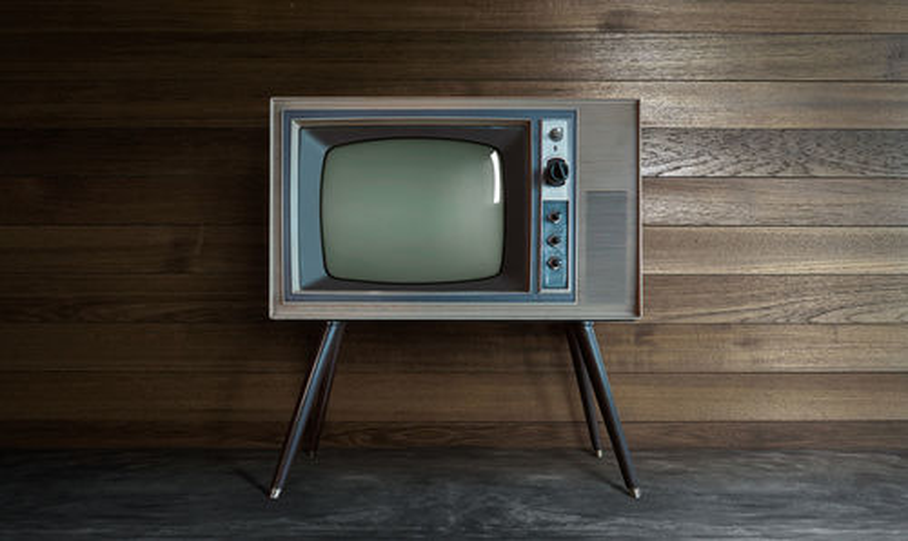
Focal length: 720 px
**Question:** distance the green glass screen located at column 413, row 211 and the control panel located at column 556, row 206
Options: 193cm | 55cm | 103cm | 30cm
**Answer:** 30cm

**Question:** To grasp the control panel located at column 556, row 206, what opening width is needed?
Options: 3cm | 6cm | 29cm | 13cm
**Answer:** 6cm

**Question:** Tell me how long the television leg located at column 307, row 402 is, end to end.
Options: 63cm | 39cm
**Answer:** 39cm

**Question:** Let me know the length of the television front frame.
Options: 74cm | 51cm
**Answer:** 74cm

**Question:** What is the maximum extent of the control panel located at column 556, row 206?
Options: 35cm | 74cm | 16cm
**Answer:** 35cm

